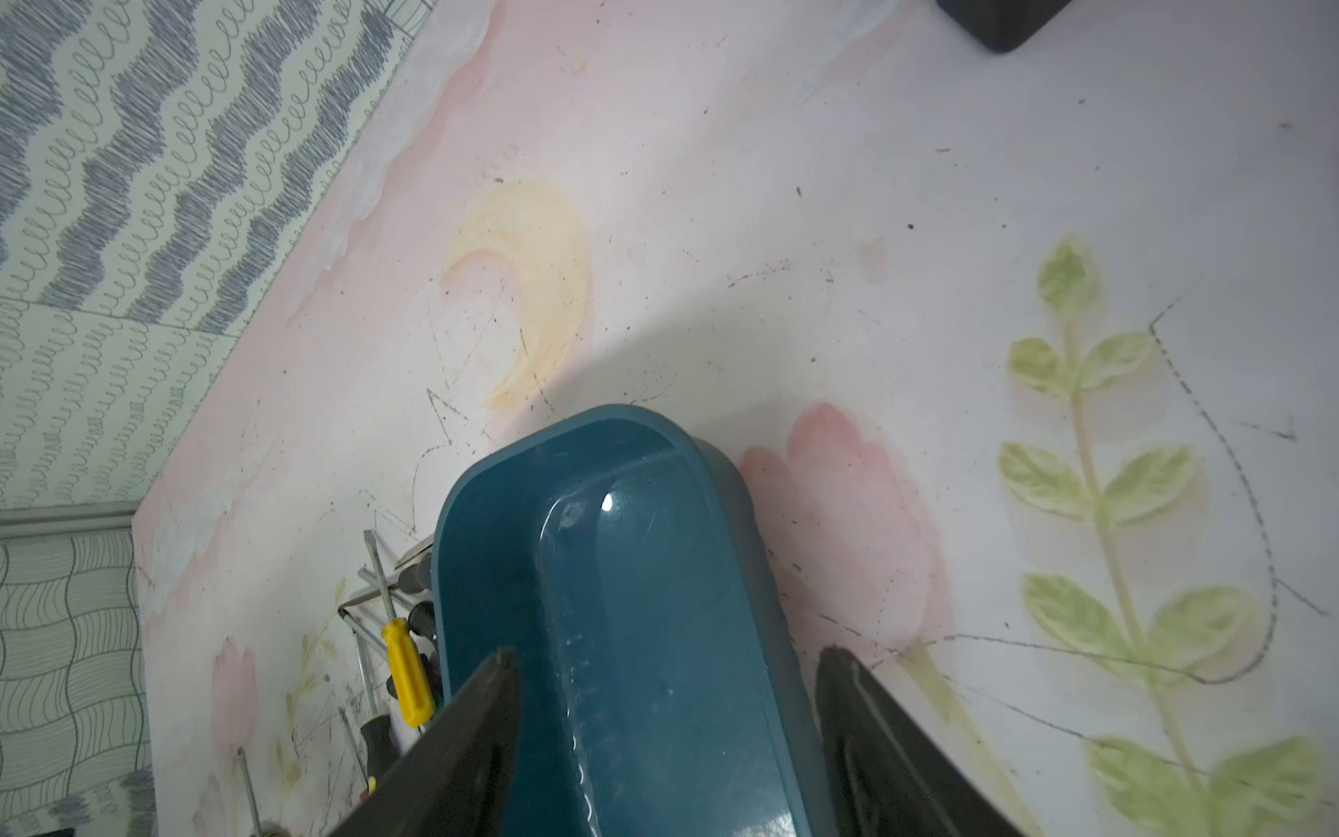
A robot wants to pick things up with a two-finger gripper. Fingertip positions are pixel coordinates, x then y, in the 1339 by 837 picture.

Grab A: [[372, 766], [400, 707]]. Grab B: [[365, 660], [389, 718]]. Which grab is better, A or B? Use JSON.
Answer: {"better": "A", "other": "finger_hits_object"}

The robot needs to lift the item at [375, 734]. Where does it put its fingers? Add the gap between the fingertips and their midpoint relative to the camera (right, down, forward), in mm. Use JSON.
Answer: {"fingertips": [[374, 709], [397, 774]], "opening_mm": 48, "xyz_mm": [-208, 230, 350]}

